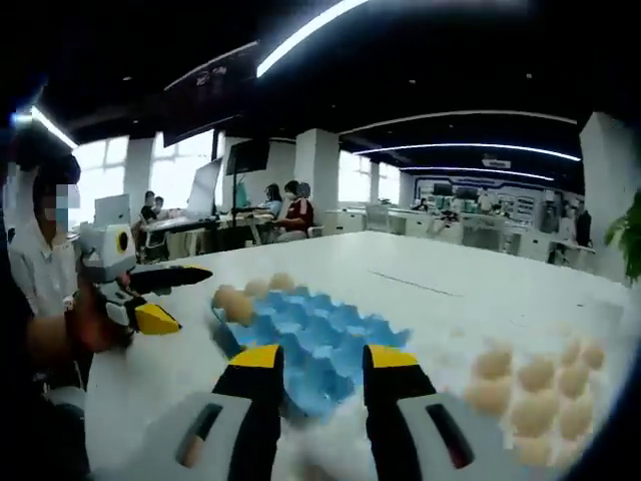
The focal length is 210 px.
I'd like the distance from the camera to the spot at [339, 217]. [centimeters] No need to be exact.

375 centimeters

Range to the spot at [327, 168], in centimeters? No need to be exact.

446 centimeters

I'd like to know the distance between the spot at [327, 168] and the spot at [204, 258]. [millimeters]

4265 millimeters

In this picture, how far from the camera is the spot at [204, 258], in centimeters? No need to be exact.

62 centimeters

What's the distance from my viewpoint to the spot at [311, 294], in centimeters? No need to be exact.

39 centimeters

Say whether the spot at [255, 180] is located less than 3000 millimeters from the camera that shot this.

no

